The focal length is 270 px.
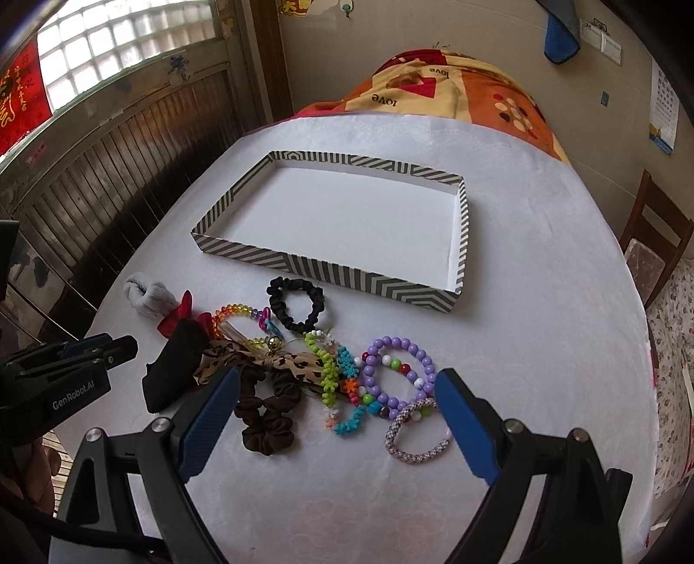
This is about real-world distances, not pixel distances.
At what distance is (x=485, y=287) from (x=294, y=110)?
879 mm

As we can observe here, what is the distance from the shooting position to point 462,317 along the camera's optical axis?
253 mm

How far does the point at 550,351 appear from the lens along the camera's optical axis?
21.9 centimetres

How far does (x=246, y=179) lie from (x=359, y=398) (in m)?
0.360

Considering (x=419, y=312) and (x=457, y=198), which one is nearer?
(x=419, y=312)

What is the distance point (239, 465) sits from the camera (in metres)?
0.187

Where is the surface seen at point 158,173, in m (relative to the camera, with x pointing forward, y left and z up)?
(0.446, 0.389, 0.272)

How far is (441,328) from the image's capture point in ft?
0.816

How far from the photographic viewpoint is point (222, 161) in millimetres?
480

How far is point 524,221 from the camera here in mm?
332

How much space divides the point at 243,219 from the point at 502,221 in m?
0.387

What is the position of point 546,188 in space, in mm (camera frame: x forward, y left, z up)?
(348, -394, 202)

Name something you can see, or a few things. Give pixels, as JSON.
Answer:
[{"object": "purple bead bracelet", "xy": [397, 373]}]

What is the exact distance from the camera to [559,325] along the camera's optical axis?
0.234 meters

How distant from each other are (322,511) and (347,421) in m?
0.084

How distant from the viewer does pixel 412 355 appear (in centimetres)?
23.5

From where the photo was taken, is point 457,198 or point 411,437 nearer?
point 411,437

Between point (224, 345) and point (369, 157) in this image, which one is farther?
point (369, 157)
